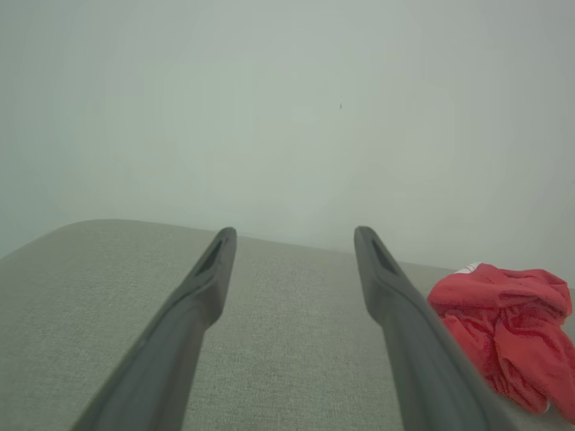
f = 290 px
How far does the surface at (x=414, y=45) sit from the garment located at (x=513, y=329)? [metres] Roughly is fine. The distance is about 0.53 metres.
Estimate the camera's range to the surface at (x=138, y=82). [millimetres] 570 millimetres from the camera.
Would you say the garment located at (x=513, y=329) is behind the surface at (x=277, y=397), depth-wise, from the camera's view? yes
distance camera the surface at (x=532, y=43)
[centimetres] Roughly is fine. I'd say 55 centimetres.
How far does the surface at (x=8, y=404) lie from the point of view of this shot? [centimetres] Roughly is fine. I'd estimate 19 centimetres.
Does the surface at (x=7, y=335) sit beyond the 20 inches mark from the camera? no
